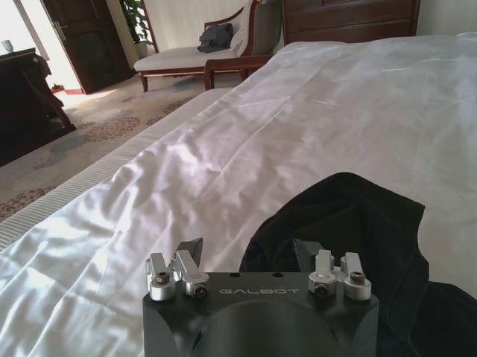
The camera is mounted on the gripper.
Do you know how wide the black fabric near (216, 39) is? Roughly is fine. 38 centimetres
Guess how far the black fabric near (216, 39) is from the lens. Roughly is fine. 316 centimetres
